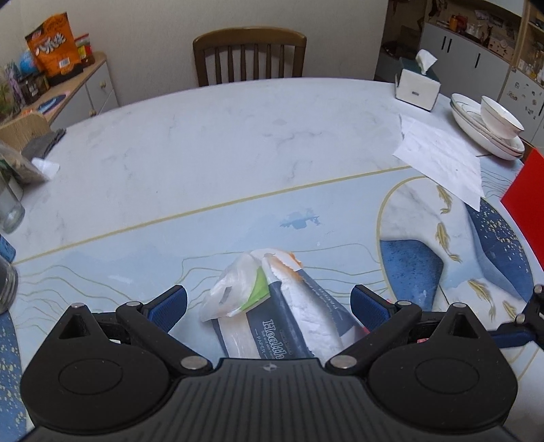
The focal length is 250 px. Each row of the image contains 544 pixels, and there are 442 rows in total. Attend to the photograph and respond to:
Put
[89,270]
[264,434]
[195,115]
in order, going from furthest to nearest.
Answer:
[195,115] → [89,270] → [264,434]

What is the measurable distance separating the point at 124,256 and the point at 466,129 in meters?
0.569

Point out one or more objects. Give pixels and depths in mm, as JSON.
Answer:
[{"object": "tissue pack", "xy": [289, 316], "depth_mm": 127}, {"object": "table", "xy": [238, 143], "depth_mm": 305}]

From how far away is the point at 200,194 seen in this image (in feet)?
0.819

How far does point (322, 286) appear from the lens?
7.59 inches

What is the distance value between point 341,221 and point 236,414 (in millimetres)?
210

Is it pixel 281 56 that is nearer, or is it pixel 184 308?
pixel 184 308

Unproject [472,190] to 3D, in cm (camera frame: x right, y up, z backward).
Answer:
(28.8, 5.1, -27.3)

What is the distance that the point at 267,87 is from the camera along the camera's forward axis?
0.420 m

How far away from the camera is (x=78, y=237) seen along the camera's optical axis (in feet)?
0.695

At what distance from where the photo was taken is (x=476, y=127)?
32.5cm

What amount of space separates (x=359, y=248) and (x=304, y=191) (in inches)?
3.19

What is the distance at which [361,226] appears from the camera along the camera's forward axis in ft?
0.753

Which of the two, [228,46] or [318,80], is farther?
[228,46]

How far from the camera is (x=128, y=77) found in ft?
2.632

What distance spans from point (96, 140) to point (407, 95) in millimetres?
586

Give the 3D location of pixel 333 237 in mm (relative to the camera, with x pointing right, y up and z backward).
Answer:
(56, -9, -222)

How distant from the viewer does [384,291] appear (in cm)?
18.9
